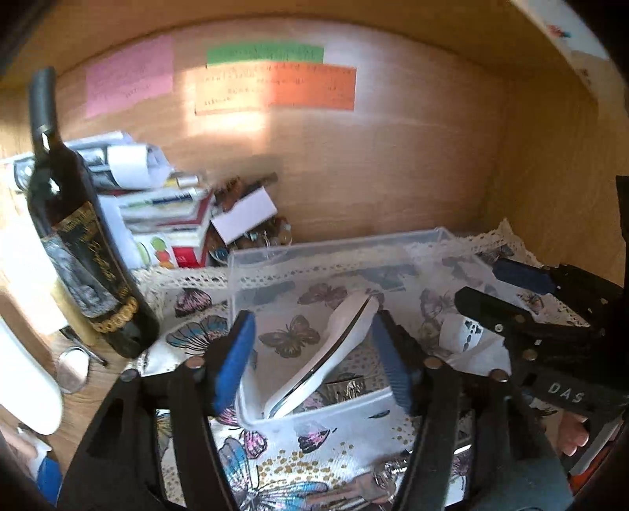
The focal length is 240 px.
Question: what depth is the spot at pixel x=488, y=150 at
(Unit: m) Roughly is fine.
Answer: 0.35 m

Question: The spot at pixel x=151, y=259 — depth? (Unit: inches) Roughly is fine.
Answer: 8 in

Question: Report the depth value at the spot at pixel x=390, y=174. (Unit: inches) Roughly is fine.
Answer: 14 in

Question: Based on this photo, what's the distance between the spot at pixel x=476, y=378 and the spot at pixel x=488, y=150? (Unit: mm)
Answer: 468 mm

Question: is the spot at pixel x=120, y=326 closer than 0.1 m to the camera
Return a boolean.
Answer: False

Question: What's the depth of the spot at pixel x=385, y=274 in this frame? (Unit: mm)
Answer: 312 mm

